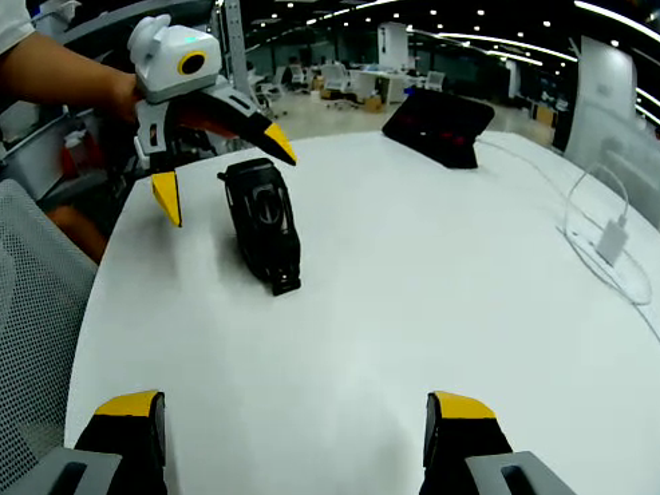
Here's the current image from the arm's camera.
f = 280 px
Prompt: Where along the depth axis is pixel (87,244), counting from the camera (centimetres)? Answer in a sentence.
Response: Looking through the camera, pixel (87,244) is about 68.3 centimetres away.

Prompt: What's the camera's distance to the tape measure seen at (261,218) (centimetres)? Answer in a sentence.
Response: The tape measure seen at (261,218) sits 20.1 centimetres from the camera.

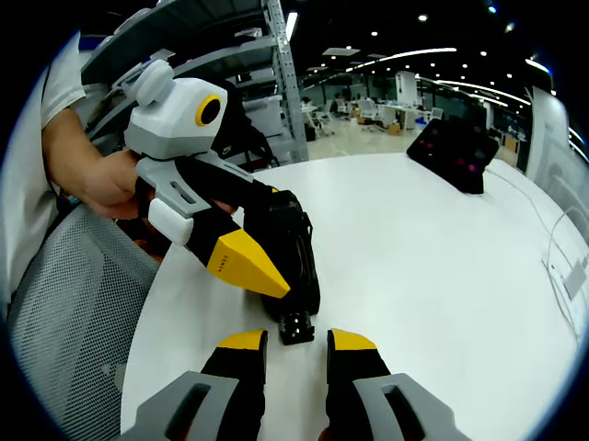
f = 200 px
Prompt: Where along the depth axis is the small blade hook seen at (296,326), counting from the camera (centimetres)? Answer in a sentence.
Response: Looking through the camera, the small blade hook seen at (296,326) is about 13.2 centimetres away.

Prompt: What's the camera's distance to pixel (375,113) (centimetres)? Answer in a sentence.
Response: Pixel (375,113) sits 347.8 centimetres from the camera.

